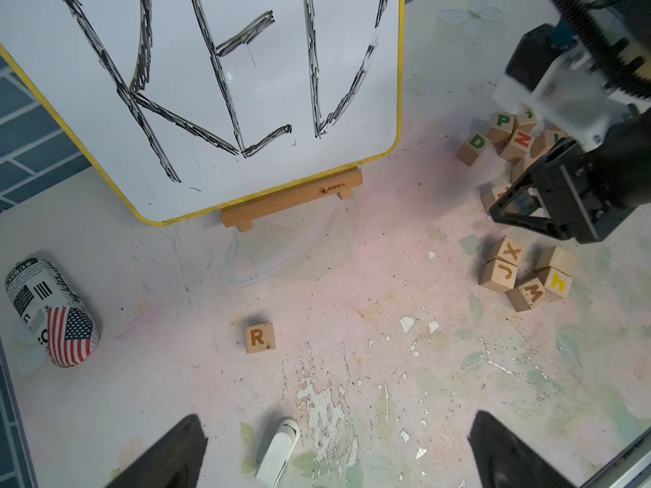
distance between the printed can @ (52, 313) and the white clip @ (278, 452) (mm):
328
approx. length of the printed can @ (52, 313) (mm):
159
